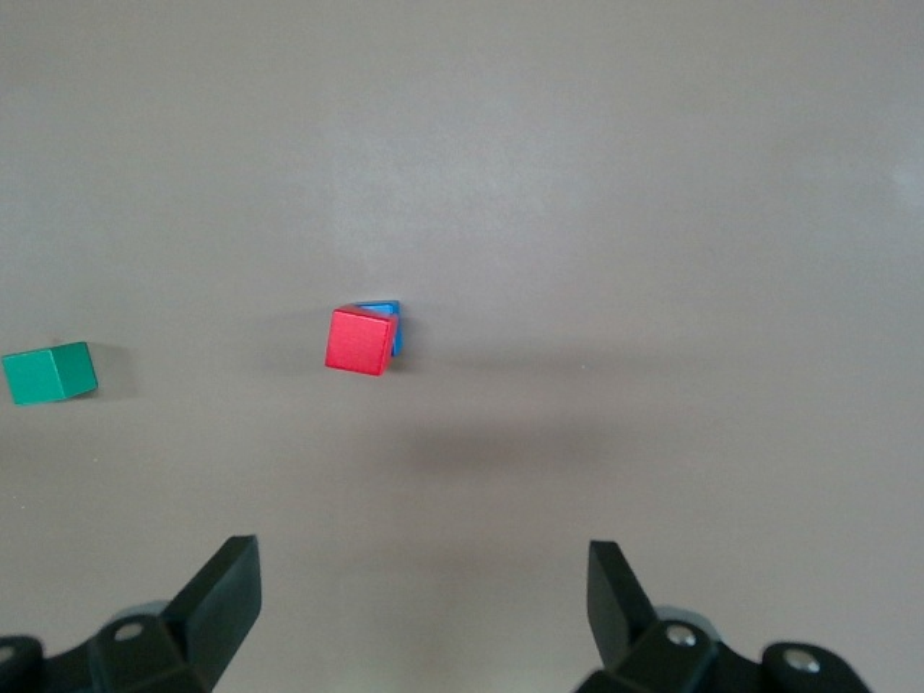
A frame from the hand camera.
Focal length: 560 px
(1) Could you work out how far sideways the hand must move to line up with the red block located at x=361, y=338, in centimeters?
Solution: Left: 7.2 cm
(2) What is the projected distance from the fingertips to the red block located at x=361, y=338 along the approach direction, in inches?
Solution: Around 11.9 in
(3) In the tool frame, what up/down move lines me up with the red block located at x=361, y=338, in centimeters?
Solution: Up: 3.4 cm
